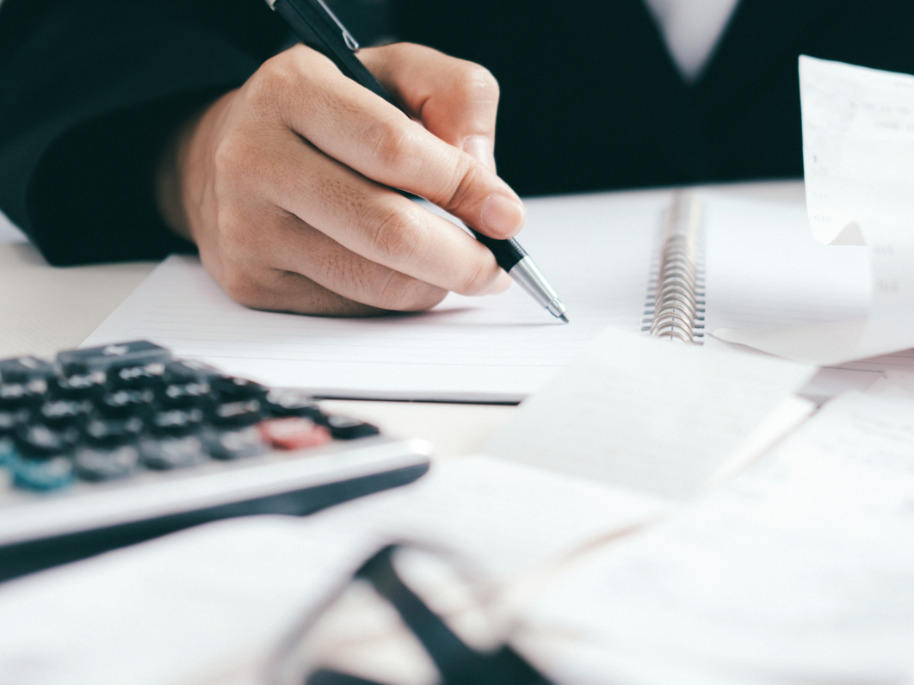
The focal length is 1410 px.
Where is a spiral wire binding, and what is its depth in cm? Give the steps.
Position in the image: (679, 275)
Edge pixels: (673, 337), (686, 191)
Apparent size = √((686 − 673)² + (337 − 191)²) = 147 px
Real size ≈ 5.5 cm
Distance = focal length × real size ÷ apparent size = 1410 × 5.5 ÷ 147 = 52.8 cm
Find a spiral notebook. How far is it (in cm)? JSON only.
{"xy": [640, 288], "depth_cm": 55.1}
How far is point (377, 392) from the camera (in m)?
0.45
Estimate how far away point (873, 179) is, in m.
0.52
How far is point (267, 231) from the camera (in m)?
0.52
